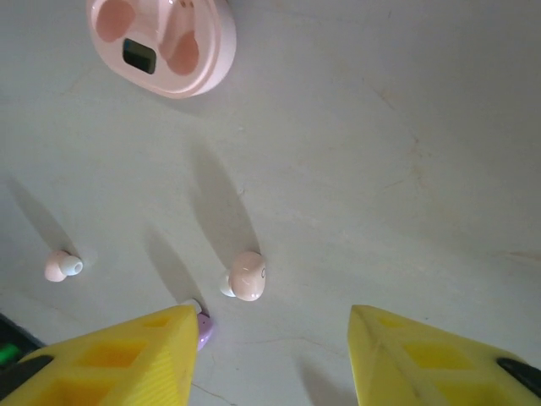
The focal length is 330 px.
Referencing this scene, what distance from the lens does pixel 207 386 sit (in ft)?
0.647

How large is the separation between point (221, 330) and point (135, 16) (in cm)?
14.5

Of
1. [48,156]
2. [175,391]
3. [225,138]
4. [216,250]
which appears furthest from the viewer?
[48,156]

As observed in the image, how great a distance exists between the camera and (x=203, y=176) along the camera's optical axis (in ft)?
0.472

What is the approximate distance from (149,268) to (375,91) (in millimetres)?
146

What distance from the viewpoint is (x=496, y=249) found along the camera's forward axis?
0.103 metres

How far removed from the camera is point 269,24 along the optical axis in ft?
0.361

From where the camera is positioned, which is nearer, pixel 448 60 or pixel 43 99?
pixel 448 60

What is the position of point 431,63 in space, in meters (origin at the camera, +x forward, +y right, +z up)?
(0.094, 0.046, 0.040)

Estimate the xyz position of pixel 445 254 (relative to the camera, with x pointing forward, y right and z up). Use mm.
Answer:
(110, 59, -17)

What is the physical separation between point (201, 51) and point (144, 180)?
7.9 cm

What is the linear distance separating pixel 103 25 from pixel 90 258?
0.460 ft

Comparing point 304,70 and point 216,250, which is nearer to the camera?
point 304,70

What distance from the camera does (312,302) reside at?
0.141 metres

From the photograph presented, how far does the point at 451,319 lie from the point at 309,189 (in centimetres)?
6.8

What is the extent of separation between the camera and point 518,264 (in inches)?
3.99

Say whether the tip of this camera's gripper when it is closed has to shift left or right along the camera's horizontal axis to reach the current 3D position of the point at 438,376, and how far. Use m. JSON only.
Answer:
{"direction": "right", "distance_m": 0.029}

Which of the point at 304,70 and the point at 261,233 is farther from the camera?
the point at 261,233

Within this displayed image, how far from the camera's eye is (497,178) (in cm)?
9.6

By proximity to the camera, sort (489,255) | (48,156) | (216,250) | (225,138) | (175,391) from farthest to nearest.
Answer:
1. (48,156)
2. (216,250)
3. (225,138)
4. (489,255)
5. (175,391)

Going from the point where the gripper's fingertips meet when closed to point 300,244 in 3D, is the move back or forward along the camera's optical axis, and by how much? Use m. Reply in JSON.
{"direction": "forward", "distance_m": 0.040}

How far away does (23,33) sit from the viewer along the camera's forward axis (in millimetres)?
163

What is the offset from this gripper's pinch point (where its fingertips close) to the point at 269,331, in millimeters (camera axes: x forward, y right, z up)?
(64, -1, -27)

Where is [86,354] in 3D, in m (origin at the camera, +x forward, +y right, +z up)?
(0.066, -0.037, -0.030)

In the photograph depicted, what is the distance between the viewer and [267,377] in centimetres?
17.0

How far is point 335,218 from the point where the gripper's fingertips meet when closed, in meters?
0.047

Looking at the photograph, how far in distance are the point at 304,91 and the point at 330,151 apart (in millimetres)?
22
